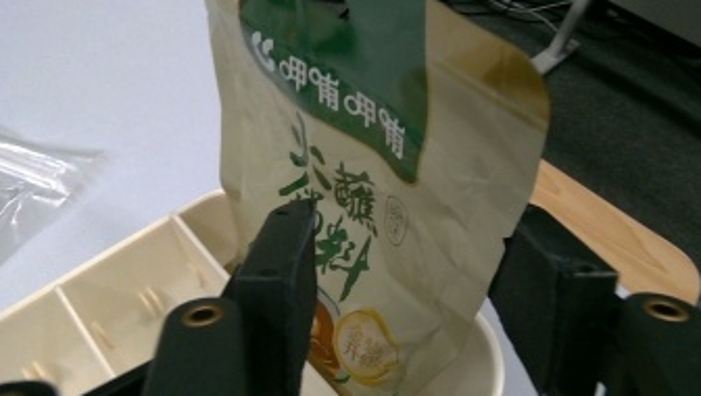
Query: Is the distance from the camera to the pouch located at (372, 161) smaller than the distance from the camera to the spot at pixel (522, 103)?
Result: No.
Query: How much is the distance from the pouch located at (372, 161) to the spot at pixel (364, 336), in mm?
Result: 64 mm.
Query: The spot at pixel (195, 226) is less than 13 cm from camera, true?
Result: No.
